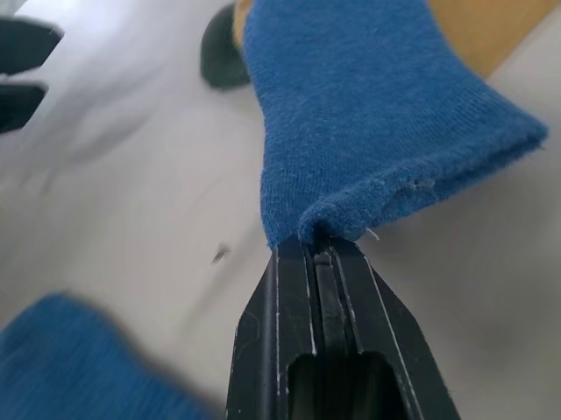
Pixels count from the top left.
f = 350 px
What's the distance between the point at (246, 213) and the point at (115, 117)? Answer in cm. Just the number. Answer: 14.8
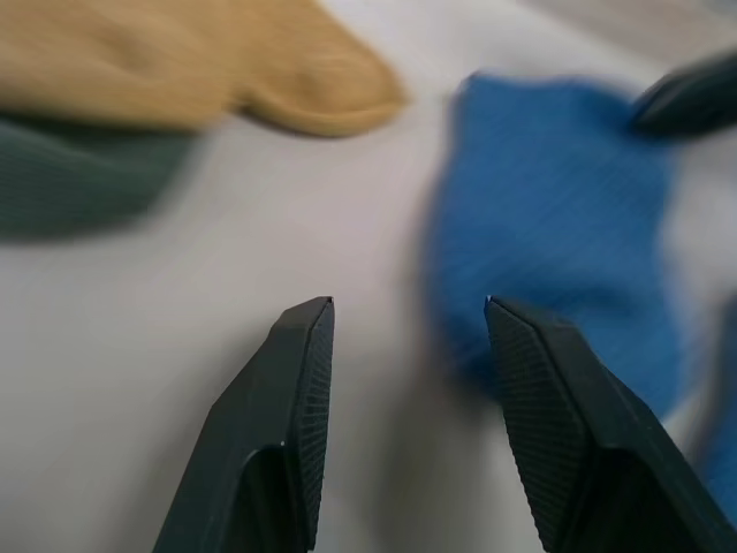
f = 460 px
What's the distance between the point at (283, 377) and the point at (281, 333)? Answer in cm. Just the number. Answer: 1.5
